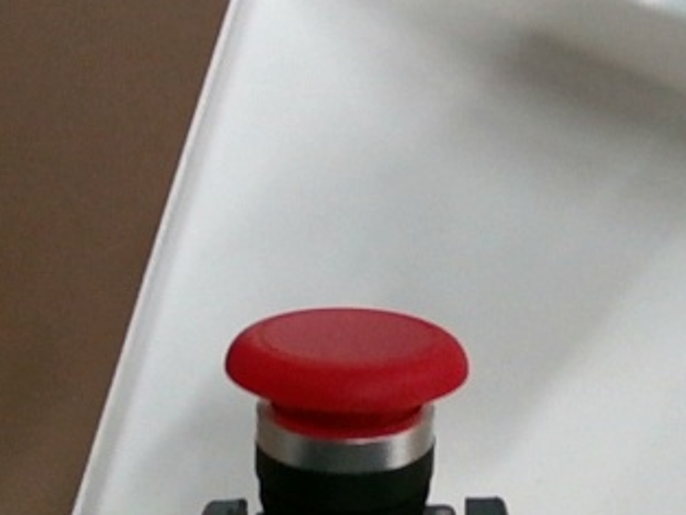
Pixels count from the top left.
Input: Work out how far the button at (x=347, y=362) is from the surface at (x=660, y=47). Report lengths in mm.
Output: That's roughly 102 mm.
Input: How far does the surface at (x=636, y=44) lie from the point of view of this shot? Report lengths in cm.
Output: Roughly 18.2 cm from the viewpoint.
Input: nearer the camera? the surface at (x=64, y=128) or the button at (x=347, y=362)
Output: The button at (x=347, y=362) is closer.
